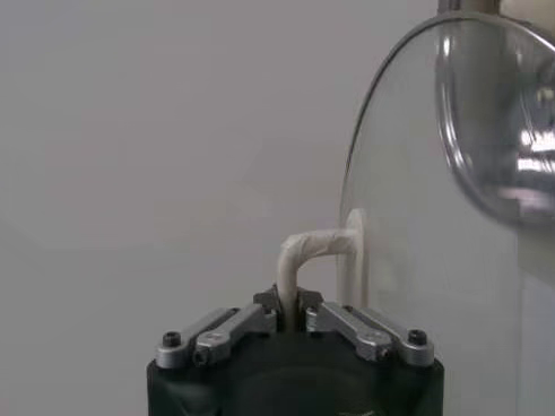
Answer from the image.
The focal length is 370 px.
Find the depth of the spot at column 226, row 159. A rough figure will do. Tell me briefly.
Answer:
Approximately 549 millimeters.
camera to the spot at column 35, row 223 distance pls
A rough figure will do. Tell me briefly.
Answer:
Close to 545 millimeters.
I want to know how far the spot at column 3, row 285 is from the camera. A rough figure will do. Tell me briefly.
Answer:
The spot at column 3, row 285 sits about 550 millimeters away.
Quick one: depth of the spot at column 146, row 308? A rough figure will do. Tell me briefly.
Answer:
That's 556 millimeters.
